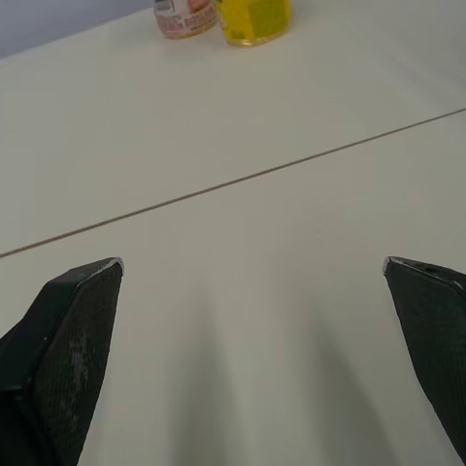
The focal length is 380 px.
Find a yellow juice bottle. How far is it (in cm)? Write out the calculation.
Location: (252, 23)
Endpoints: (220, 23), (289, 23)
Span in pixels = 289 - 220 = 69 px
Physical span ≈ 5.9 cm
Depth = focal length * physical span / span in pixels = 380 * 5.9 / 69 = 32.5 cm
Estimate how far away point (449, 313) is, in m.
0.07
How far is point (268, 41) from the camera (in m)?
0.33
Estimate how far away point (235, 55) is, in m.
0.33
